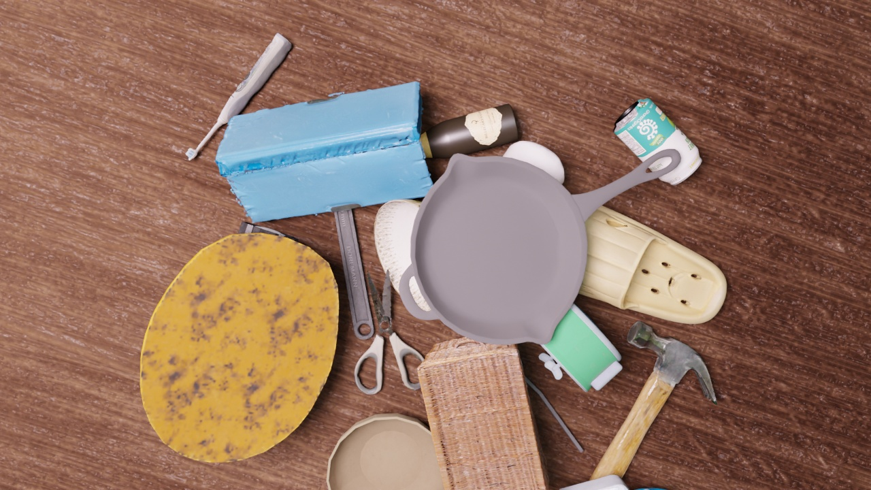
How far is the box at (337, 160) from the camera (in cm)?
72.6
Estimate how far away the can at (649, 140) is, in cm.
74.1
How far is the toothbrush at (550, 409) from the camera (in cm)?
79.4
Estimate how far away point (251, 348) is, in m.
0.65
